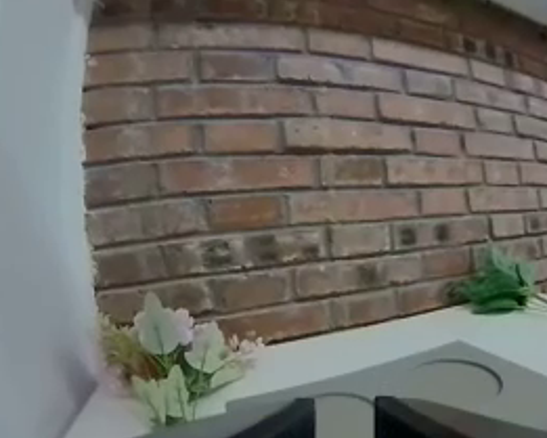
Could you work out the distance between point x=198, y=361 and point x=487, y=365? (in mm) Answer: 290 mm
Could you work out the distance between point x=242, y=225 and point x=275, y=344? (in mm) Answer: 193 mm
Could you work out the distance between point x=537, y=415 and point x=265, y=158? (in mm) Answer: 457 mm
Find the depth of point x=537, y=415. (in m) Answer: 0.137 m
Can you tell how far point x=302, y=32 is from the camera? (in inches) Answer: 20.2 in
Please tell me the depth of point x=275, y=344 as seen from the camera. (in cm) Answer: 47.6 cm
